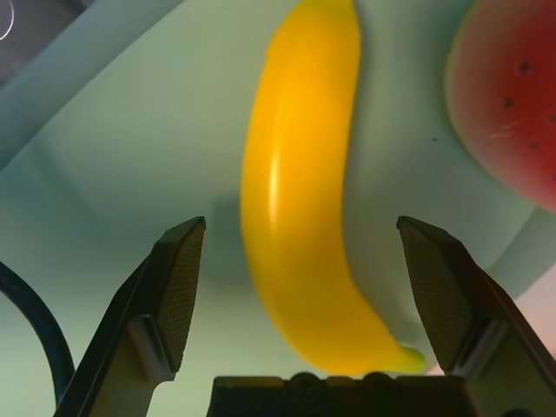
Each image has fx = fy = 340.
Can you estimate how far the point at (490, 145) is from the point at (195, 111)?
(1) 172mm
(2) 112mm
2
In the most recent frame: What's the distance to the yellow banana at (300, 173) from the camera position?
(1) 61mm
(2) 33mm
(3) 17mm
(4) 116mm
4
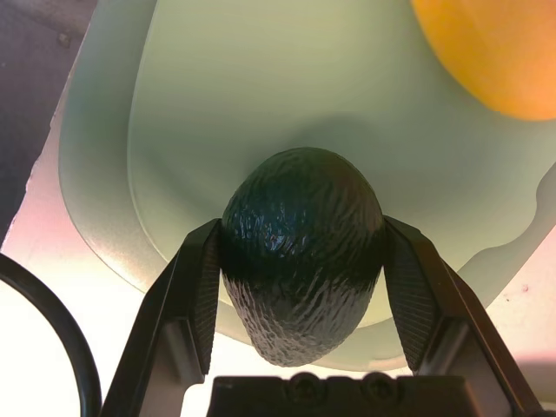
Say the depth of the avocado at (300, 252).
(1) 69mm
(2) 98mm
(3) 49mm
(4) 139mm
2
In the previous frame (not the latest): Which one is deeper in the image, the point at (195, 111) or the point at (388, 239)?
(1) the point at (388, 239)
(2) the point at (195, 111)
1
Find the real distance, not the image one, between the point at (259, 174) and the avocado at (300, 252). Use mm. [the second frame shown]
29mm
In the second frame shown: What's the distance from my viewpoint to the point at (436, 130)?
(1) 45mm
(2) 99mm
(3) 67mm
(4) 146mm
4
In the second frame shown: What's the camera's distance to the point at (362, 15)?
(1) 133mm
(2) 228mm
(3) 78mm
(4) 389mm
1
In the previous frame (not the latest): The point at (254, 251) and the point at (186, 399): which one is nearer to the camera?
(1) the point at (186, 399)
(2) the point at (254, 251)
2
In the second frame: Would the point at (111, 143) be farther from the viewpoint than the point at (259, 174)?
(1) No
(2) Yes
2
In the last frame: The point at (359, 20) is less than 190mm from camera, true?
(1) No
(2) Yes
2
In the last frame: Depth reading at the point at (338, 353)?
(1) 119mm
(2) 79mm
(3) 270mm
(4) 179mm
4
